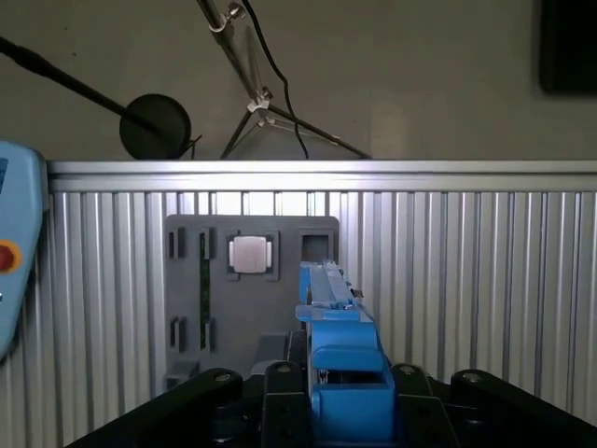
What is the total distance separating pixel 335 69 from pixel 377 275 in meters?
0.988

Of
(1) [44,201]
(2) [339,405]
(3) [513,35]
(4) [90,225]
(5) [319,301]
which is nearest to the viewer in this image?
(2) [339,405]

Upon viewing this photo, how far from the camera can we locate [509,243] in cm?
44.5

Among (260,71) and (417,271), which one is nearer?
(417,271)

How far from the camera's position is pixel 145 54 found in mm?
1242

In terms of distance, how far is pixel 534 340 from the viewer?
0.443 m

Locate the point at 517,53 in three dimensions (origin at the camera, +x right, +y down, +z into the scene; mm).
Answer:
(737, -591, 1229)

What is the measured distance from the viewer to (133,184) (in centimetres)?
44.3

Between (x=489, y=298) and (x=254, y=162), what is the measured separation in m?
0.326

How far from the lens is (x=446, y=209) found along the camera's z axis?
44.5cm

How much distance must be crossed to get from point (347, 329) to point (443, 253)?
36.8cm

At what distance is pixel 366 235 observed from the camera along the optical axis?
0.443 metres

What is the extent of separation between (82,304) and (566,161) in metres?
0.606

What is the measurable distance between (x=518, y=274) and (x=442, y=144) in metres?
0.893

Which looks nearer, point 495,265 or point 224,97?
point 495,265

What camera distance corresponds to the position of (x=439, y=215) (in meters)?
0.443

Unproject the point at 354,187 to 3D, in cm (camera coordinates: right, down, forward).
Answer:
(6.7, -5.0, 44.1)

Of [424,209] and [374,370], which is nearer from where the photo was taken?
[374,370]

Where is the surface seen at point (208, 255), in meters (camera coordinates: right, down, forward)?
(-0.101, 0.029, 0.417)

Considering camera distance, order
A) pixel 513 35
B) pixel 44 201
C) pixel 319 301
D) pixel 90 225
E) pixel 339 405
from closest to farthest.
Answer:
1. pixel 339 405
2. pixel 319 301
3. pixel 44 201
4. pixel 90 225
5. pixel 513 35

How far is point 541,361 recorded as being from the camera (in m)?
0.444

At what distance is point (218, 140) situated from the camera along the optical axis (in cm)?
124.5

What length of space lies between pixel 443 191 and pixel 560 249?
15.8 cm
